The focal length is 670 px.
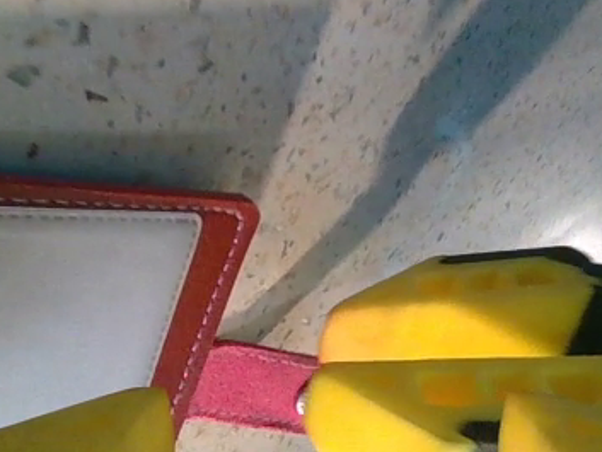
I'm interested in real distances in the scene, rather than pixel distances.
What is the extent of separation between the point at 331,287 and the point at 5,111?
11.1 cm

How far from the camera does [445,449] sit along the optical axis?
11.0 cm

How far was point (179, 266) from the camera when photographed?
0.384ft

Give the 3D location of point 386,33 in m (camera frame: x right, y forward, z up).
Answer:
(0.019, 0.146, 0.043)

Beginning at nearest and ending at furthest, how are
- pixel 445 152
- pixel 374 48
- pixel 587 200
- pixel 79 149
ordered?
pixel 79 149 < pixel 374 48 < pixel 445 152 < pixel 587 200

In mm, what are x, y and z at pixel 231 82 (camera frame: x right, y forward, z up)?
(-13, 120, 26)

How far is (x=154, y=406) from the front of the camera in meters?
0.088

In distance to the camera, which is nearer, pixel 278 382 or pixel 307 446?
pixel 278 382

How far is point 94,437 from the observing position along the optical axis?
0.253 feet

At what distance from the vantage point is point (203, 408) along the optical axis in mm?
163

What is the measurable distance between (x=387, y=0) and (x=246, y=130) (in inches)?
1.74

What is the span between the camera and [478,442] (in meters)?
0.109

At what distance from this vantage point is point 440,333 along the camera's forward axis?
15.8 cm

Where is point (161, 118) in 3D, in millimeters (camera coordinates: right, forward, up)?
(-24, 112, 18)

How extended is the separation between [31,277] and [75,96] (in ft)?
0.089

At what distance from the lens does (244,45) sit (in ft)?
0.385

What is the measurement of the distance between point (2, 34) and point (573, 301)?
12.9 cm

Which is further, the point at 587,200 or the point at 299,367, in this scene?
the point at 587,200

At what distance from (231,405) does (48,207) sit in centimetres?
8.9

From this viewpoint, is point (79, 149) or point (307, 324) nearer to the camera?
point (79, 149)

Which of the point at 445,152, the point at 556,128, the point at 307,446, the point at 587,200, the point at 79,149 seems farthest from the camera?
the point at 587,200

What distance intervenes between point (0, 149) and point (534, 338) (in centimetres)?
12.1

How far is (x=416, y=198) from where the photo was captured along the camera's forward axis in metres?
0.198
